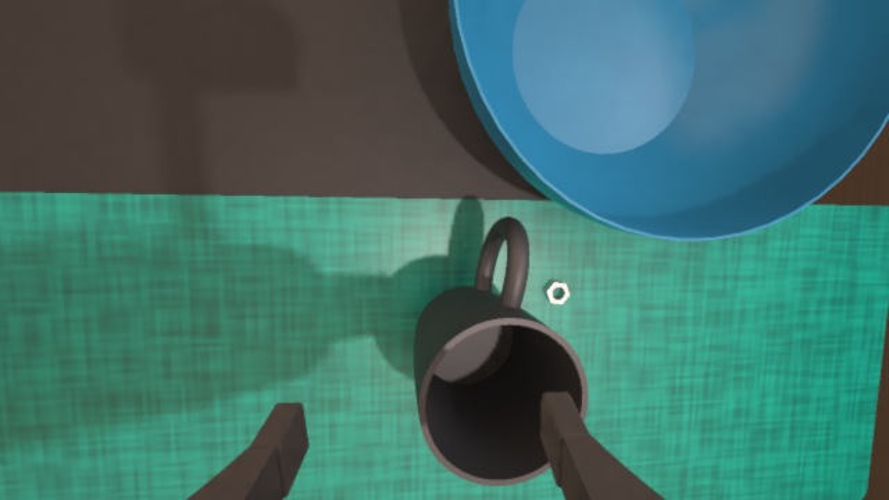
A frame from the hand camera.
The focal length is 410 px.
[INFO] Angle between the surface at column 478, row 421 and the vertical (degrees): 2
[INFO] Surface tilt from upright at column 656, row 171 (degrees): 47
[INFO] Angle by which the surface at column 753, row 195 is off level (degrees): 73
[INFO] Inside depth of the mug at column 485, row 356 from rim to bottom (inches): 3
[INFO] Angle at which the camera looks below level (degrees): 81
